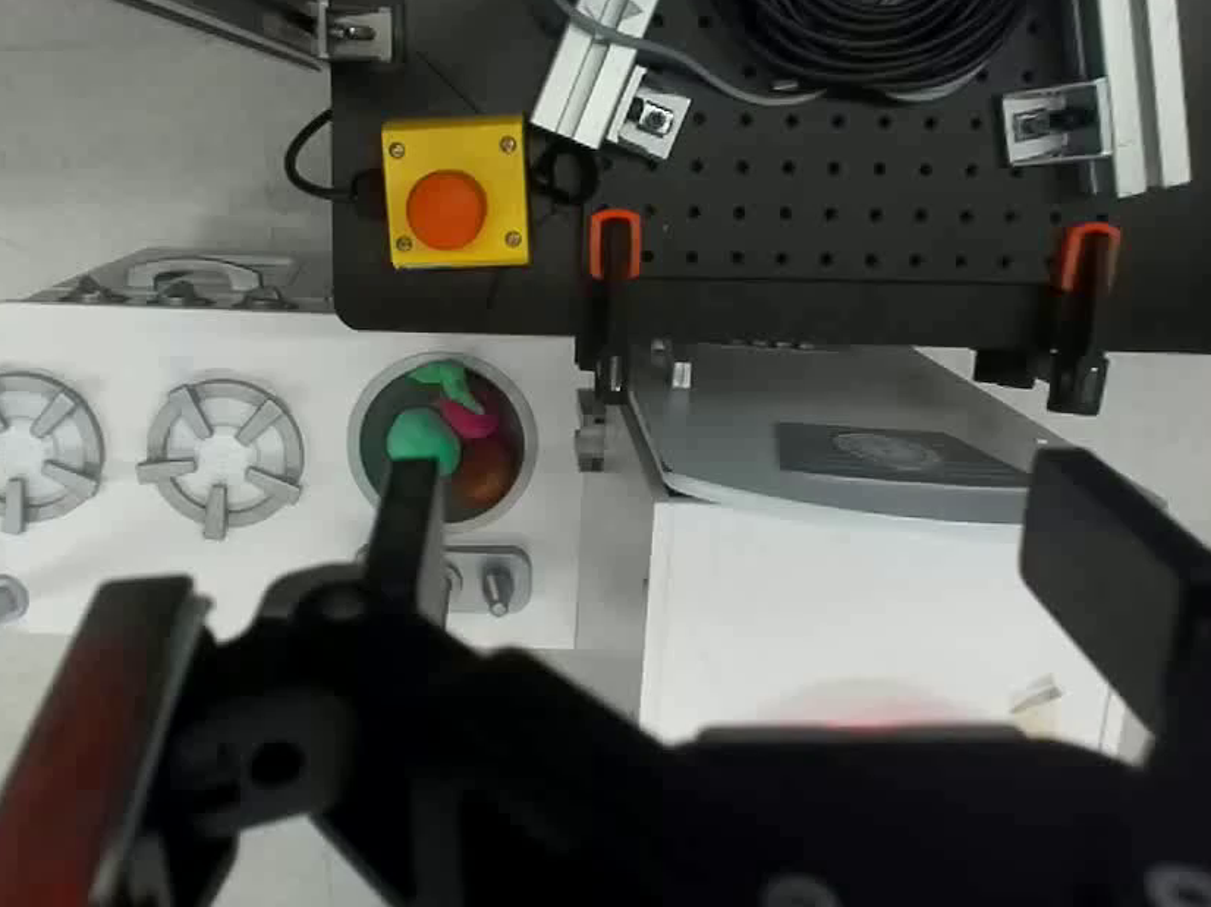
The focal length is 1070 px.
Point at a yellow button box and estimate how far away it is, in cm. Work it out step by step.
Position in the image: (453, 197)
Edge pixels: (386, 196), (526, 190)
Span in the image = √((526 - 386)² + (196 - 190)²) = 140 px
Actual span ≈ 7.3 cm
Distance from the camera = focal length × actual span / span in the image = 1070 × 7.3 / 140 = 55.8 cm
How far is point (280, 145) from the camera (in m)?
1.33
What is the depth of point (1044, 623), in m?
0.56
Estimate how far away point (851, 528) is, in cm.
54.3
